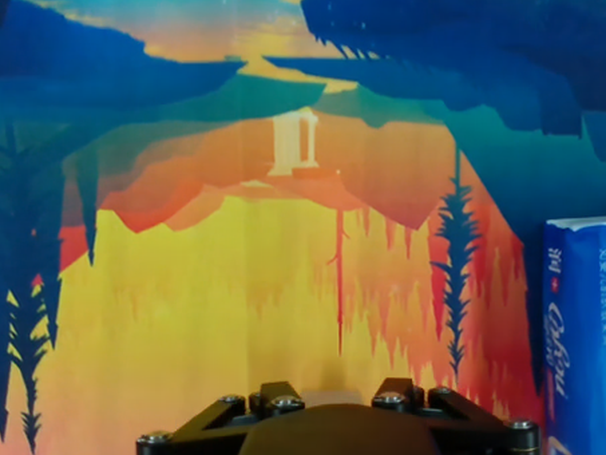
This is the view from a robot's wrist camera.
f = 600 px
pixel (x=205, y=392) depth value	29.7 cm
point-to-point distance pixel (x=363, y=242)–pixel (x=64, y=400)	16.1 cm
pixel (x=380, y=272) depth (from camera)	29.4 cm
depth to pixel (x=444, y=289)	29.5 cm
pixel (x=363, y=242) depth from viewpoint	29.3 cm
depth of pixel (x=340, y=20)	28.5 cm
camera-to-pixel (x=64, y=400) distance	29.7 cm
